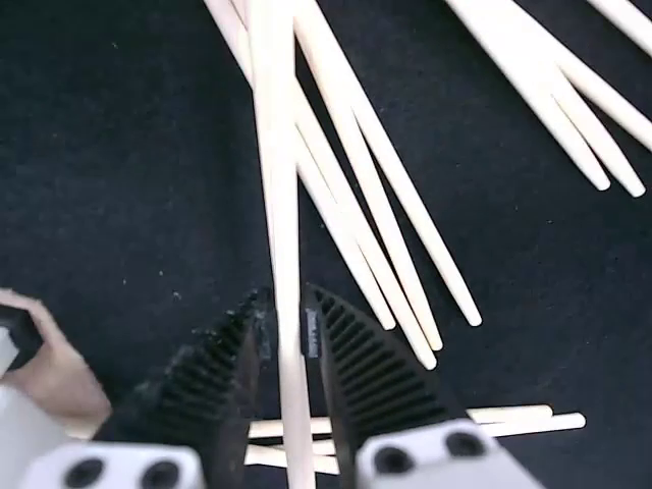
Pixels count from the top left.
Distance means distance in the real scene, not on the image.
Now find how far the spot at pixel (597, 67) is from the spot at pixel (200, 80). 4.6 inches
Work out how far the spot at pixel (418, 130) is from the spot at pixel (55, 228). 4.3 inches
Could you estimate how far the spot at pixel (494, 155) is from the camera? 5.7 inches
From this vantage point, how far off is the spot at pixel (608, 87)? 5.6 inches
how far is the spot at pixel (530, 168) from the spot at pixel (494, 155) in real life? 0.5 inches
